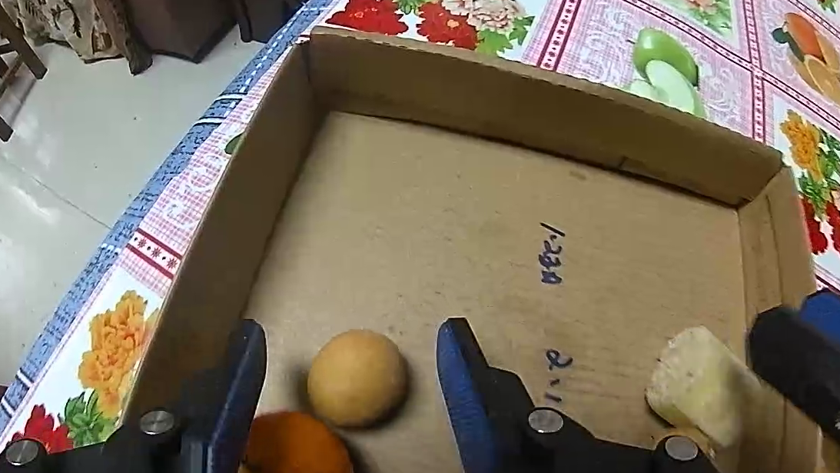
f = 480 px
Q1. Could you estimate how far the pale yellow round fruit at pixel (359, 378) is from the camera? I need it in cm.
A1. ~11.9 cm

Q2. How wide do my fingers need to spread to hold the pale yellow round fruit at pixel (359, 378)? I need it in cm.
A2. ~2.9 cm

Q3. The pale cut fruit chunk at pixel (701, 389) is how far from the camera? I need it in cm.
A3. ~10.3 cm

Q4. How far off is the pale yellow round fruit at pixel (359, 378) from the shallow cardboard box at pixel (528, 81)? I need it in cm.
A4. ~11.0 cm

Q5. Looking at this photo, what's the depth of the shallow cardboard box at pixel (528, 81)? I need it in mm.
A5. ~150 mm

